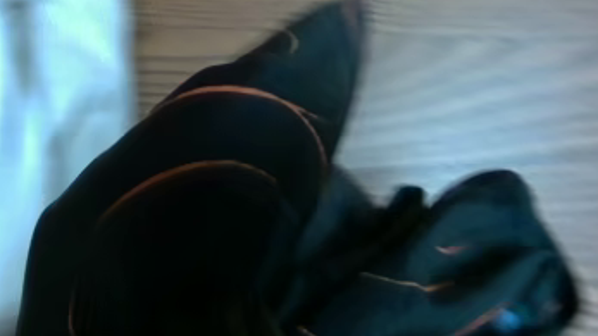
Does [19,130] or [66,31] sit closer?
[19,130]

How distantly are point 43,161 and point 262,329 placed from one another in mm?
209

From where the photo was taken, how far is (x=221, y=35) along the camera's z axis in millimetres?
329

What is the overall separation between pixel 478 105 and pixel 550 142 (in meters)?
0.041

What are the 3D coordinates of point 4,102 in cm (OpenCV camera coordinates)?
(-13.4, -2.9, 23.6)

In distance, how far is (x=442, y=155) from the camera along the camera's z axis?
322 millimetres

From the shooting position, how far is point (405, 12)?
32.8cm

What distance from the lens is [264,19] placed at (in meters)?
0.329

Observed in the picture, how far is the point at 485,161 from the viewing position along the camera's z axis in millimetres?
322

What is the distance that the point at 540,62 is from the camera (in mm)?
324

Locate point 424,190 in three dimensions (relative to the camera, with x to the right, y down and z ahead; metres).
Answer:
(0.066, 0.011, 0.320)

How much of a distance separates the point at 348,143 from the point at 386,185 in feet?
0.100

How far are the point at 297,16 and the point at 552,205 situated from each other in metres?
0.171

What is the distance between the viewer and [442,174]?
1.054ft

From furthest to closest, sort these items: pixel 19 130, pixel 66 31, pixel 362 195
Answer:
pixel 362 195
pixel 66 31
pixel 19 130

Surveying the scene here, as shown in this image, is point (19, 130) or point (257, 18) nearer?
point (19, 130)

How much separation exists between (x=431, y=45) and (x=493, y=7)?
40mm

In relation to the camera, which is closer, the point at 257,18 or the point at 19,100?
the point at 19,100

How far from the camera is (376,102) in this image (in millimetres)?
325

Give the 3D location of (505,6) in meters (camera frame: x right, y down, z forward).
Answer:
(0.114, -0.091, 0.326)

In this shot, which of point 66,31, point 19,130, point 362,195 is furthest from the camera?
point 362,195

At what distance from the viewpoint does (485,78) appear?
0.324 metres

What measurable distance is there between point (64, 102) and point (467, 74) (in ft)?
0.716
